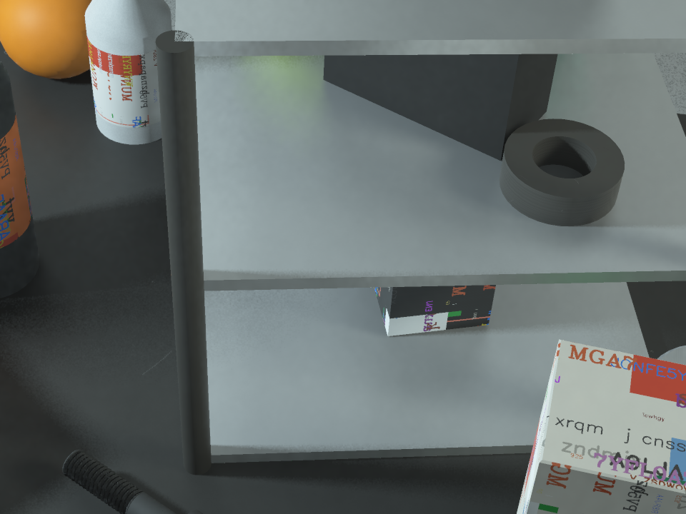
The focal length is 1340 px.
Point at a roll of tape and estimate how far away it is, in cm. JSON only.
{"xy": [557, 192], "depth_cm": 64.5}
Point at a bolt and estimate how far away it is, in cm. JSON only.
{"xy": [111, 486], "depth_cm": 68.2}
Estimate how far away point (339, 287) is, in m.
0.629
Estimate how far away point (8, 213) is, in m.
0.759
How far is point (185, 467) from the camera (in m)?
0.715
